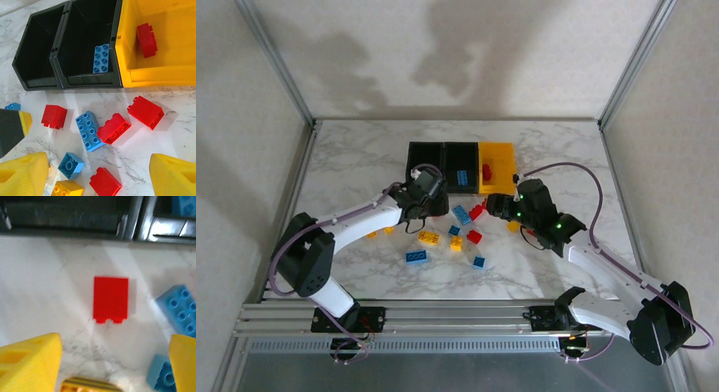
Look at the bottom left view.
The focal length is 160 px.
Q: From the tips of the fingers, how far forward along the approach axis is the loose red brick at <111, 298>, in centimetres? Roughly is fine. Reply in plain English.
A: Moving straight along its axis, the tool tip reaches the level of the loose red brick at <111, 298> after 6 centimetres.
